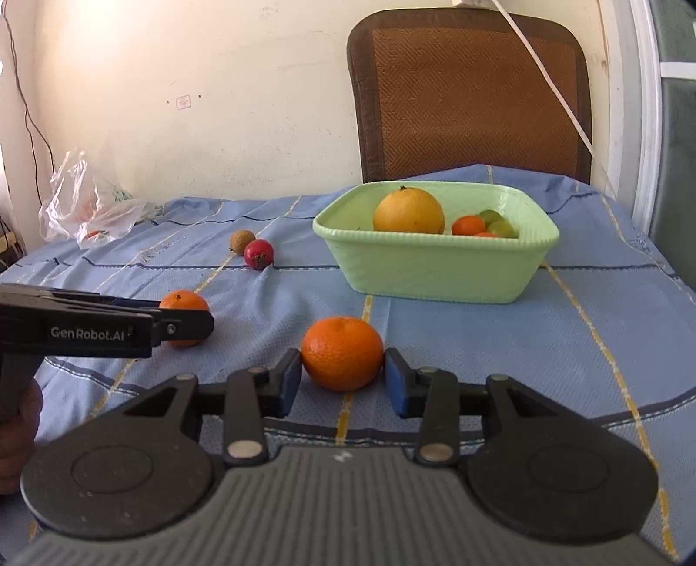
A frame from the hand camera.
Can you see a big yellow-orange fruit? Return JSON.
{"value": true}
camera to the brown round fruit near (242, 238) distance pls
[cm] Return JSON.
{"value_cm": 31.8}
Locate a light green basket with one point. Return JSON.
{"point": [426, 272]}
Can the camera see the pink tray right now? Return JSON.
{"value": false}
i need the depth for the red fruit near (259, 254)
[cm] Return JSON.
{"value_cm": 28.1}
